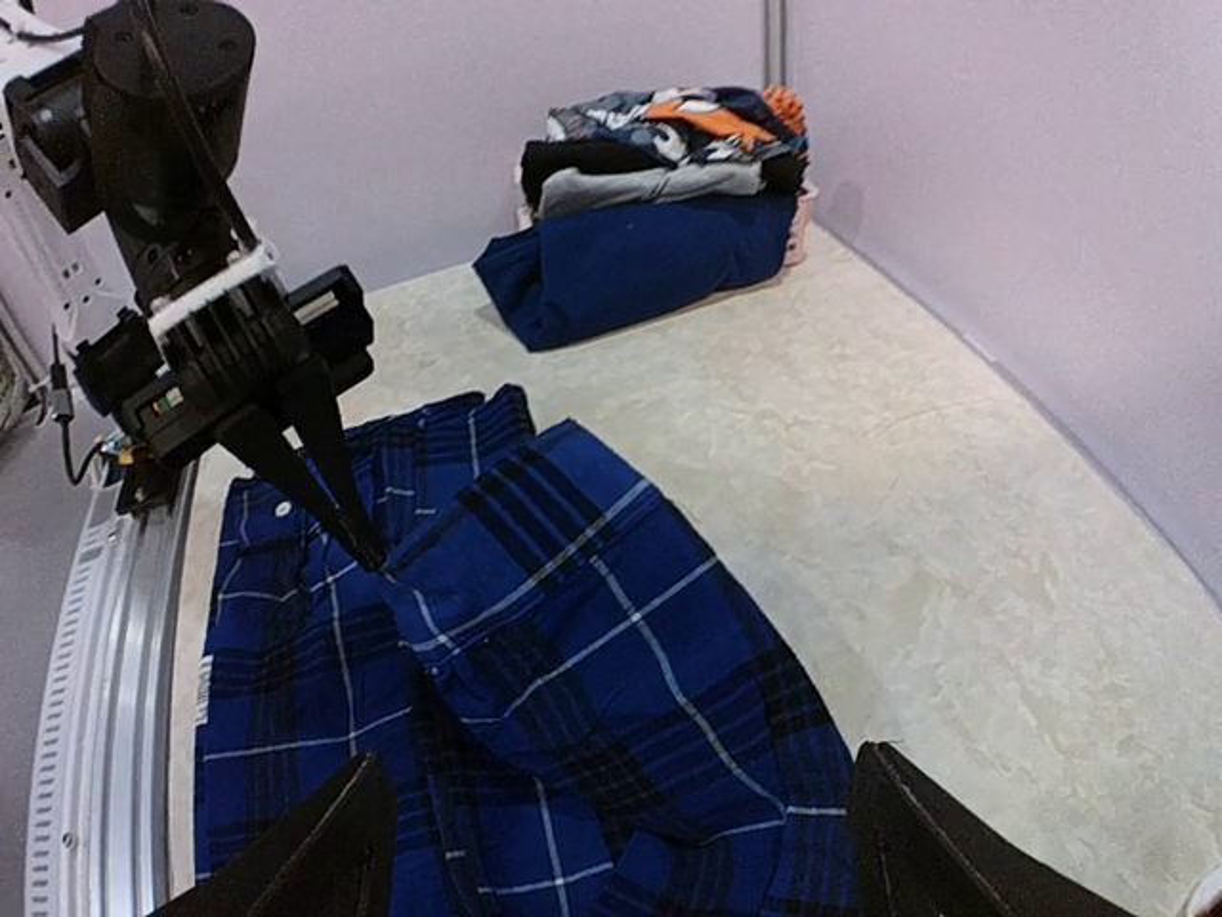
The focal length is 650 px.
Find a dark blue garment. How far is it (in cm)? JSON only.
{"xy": [587, 276], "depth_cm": 55.7}
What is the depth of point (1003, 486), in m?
0.422
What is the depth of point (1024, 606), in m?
0.353
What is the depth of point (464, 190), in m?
0.706
